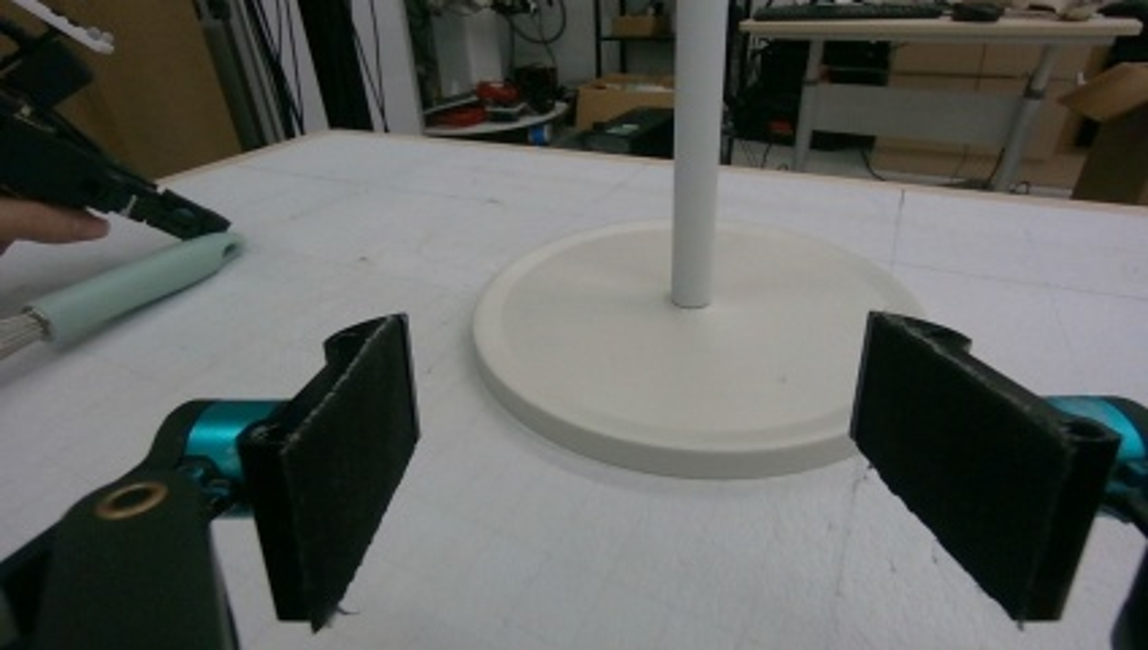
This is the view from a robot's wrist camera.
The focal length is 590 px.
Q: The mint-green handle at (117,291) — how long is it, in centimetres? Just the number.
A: 12.1
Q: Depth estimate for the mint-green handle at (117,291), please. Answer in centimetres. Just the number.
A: 31.0
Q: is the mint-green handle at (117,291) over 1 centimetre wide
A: yes
